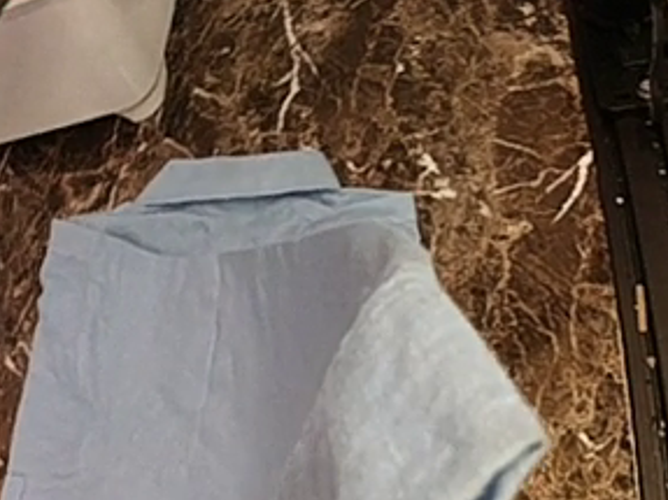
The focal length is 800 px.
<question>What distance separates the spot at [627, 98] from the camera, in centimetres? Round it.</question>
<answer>50 centimetres</answer>
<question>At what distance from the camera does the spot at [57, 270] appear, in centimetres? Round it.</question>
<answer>56 centimetres</answer>
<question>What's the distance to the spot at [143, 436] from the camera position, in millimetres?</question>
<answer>475 millimetres</answer>
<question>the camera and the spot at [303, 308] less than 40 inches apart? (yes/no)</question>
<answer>Yes</answer>
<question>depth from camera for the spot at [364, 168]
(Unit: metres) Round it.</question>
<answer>0.55 metres</answer>
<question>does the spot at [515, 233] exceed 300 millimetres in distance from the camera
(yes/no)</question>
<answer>Yes</answer>
